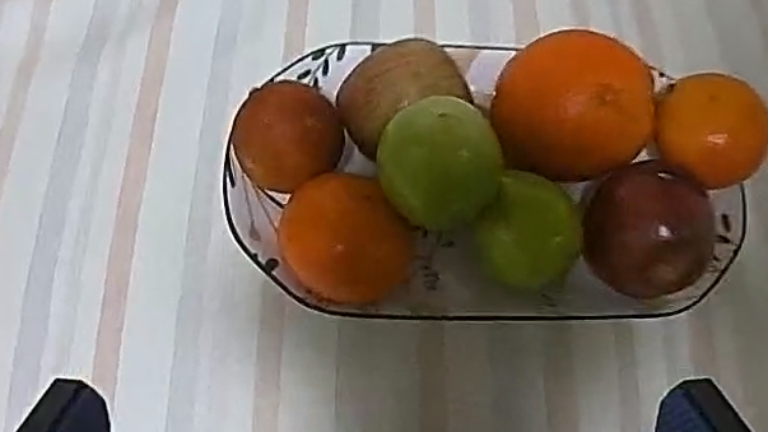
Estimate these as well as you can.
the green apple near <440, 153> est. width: 55 millimeters.
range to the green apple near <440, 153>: 334 millimeters.
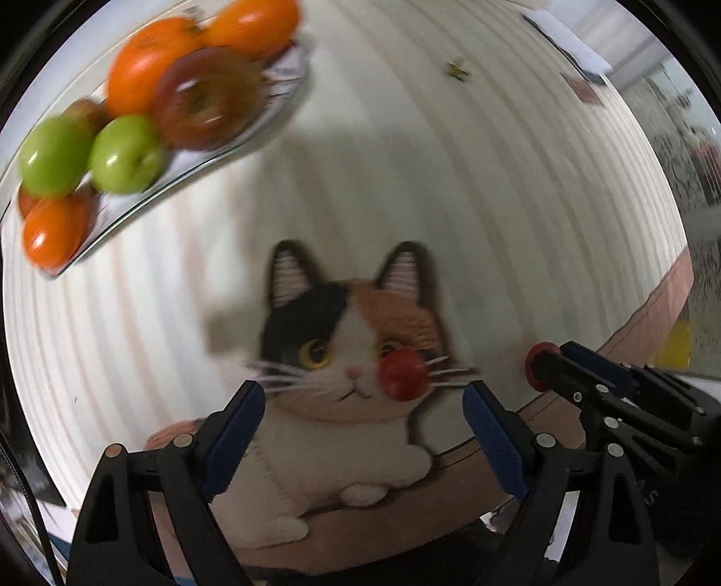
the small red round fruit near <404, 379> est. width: 26 millimeters.
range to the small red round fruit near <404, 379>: 135 millimeters.
